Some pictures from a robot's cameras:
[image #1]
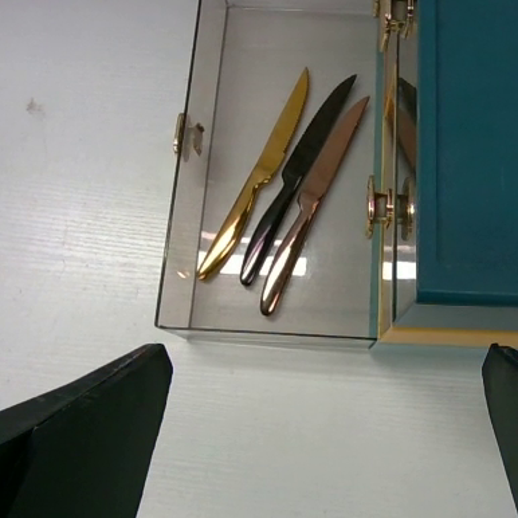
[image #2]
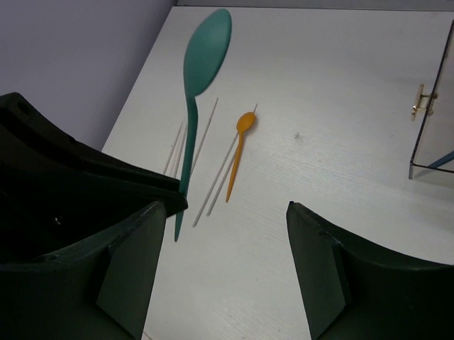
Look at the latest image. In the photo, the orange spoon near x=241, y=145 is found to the right of the gripper.
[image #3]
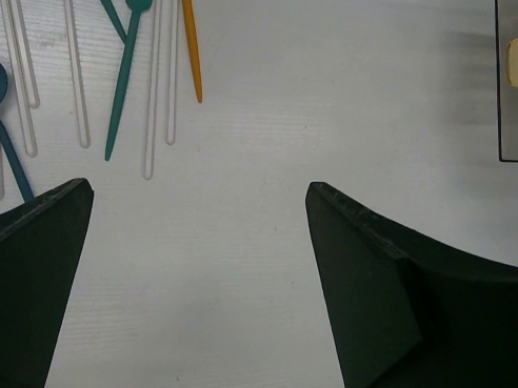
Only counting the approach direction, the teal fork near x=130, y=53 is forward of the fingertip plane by 20 centimetres.
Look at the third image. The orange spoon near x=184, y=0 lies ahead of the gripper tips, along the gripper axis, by 24 centimetres.
